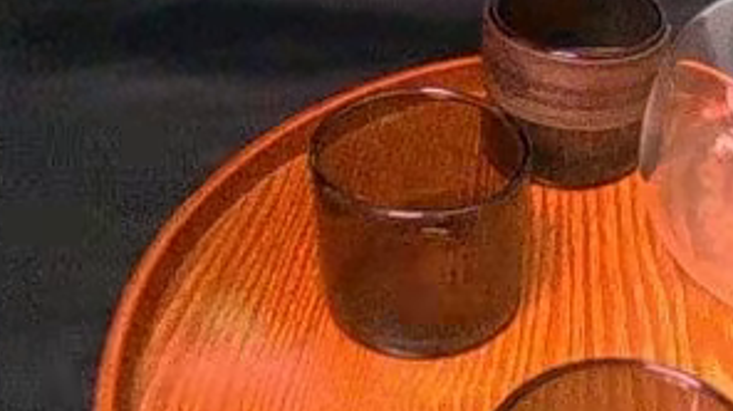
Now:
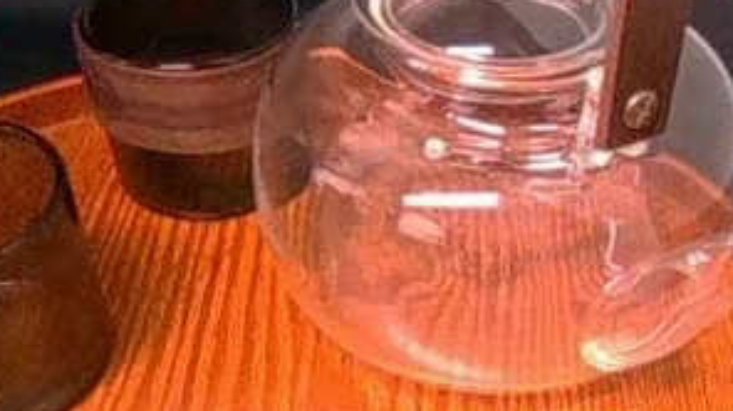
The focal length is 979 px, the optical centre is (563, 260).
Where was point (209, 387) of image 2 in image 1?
[605, 324]
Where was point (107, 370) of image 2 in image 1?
[519, 305]
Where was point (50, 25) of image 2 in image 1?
[392, 18]
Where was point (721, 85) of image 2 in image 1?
out of view
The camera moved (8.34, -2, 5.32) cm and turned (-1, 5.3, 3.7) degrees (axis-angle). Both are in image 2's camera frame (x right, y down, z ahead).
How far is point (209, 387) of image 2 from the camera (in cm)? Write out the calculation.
Match in image 1: (605, 324)
Lens distortion: small
With the camera's turn undone = (605, 324) rotated by (1, -5.3, -3.7) degrees = (518, 307)
Disparity in x = 518 − 209 = 309 px
Pixels from centre = 518 − 563 = -45 px
Depth = (focal length × move right − pixels from centre × move ahead) / disparity = (979 × 8.34 − (-45) × 5.32) / 309 = (8164.86 − (-239.4)) / 309 = 8404.26 / 309 = 27.2 cm
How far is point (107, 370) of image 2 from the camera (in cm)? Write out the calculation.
Match in image 1: (519, 305)
Lens distortion: small
With the camera's turn undone = (519, 305) rotated by (1, -5.3, -3.7) degrees = (430, 294)
Disparity in x = 430 − 107 = 323 px
Pixels from centre = 430 − 563 = -133 px
Depth = (focal length × move right − pixels from centre × move ahead) / disparity = (979 × 8.34 − (-133) × 5.32) / 323 = (8164.86 − (-707.56)) / 323 = 8872.42 / 323 = 27.5 cm
